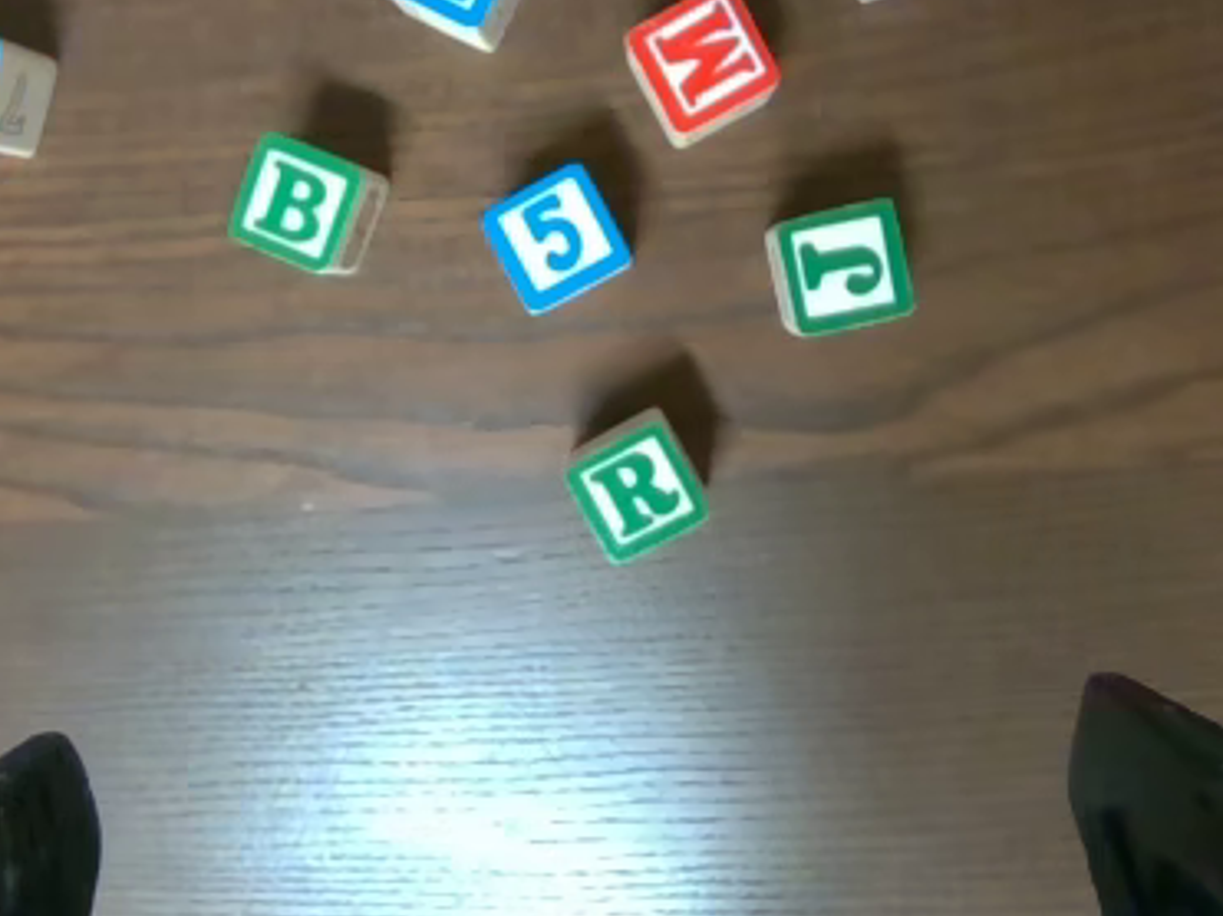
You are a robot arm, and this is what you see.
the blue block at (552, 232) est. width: 1.2 in
